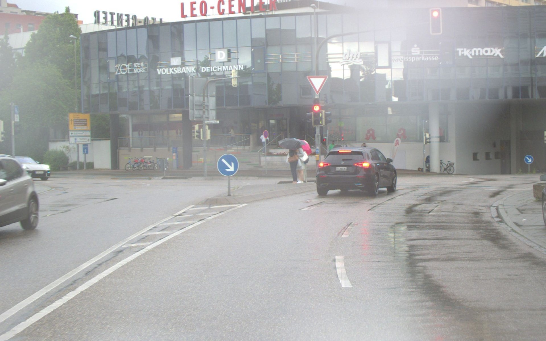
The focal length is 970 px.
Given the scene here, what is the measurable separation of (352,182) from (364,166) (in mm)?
639

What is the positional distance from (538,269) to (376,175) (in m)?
15.7

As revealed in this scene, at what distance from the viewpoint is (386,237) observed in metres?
16.7

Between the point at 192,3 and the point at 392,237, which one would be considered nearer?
the point at 392,237

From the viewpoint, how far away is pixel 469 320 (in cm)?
876

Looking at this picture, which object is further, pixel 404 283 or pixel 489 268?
pixel 489 268

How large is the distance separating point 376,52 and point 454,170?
12188mm

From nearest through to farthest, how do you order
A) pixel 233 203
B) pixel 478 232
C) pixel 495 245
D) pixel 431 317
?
pixel 431 317, pixel 495 245, pixel 478 232, pixel 233 203

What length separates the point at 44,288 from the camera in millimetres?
10741

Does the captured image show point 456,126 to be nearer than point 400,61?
No

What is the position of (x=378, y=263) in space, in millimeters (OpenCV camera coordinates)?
(1442, 1279, 13041)

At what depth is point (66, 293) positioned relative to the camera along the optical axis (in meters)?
10.1

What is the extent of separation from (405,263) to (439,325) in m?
4.52

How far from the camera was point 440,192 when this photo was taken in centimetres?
3010

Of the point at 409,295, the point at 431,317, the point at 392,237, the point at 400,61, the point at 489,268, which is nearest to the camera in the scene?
the point at 431,317

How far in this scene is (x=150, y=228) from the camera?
718 inches

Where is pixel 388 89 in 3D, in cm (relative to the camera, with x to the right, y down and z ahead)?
(884, -580, 7343)

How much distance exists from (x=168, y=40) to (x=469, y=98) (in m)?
50.7

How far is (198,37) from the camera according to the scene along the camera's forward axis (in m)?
25.7

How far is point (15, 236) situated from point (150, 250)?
4.01 metres

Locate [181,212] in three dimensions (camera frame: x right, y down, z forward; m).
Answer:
(-2.03, 1.03, 22.19)

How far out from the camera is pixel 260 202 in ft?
84.5

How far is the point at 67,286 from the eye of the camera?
35.4 ft
